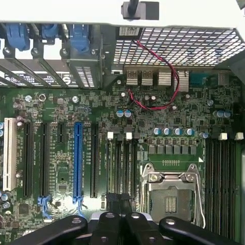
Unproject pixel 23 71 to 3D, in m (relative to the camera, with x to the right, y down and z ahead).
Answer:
(-0.090, -0.047, 0.178)

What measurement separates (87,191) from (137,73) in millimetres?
157

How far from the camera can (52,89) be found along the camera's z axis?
0.249 m

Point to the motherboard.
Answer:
[98,153]

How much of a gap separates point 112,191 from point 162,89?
0.143m

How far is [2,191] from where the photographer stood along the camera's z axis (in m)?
0.235

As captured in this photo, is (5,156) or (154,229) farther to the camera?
(5,156)

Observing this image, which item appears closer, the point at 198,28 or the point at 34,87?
the point at 198,28

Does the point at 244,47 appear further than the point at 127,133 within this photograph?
No

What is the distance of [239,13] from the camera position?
11.1 centimetres

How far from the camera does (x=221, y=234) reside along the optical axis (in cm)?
26.2

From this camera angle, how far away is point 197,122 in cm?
26.5

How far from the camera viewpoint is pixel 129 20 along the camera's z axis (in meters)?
0.106

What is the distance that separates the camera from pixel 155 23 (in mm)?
107

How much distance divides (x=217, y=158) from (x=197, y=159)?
25 millimetres

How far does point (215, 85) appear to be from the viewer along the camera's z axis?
252 mm

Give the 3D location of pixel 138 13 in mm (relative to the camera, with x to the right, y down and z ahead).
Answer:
(8, -57, 106)

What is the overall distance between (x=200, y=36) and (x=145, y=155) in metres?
0.151
